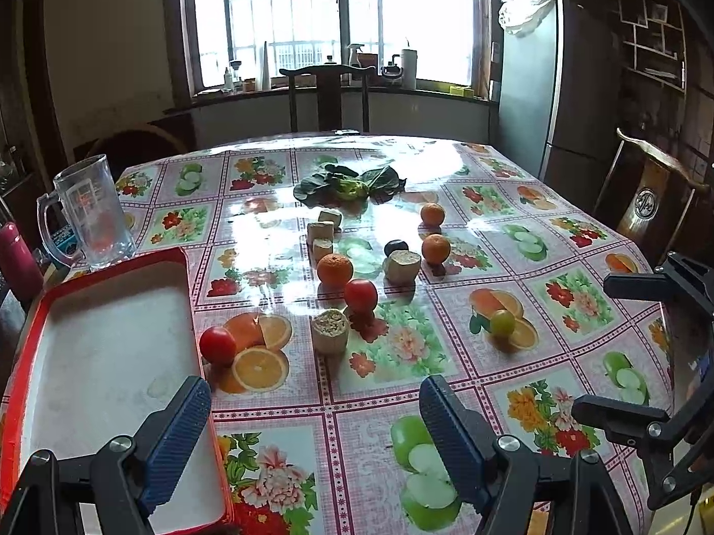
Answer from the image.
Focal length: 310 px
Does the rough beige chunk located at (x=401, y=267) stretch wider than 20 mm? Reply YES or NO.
YES
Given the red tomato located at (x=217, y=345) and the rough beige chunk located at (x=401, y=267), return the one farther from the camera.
the rough beige chunk
